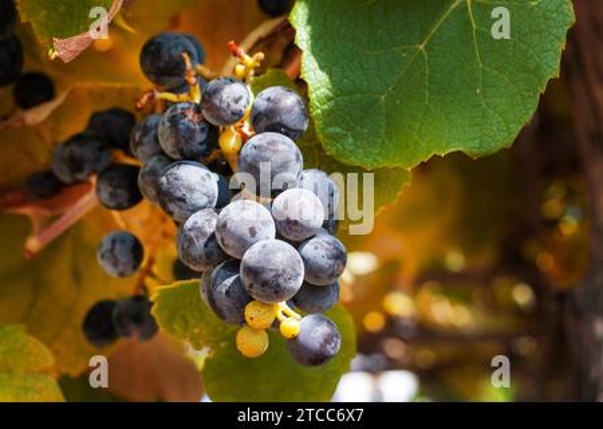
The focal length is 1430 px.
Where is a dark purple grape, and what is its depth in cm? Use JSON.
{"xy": [228, 292], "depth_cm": 30.9}
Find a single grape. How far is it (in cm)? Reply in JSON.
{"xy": [272, 271], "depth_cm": 30.3}
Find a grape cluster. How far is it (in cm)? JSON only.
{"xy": [216, 201], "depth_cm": 32.6}
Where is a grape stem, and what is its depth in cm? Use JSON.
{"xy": [56, 225], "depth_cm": 40.6}
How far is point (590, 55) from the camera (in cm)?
46.9
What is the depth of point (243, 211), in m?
0.312
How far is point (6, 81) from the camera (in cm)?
40.1
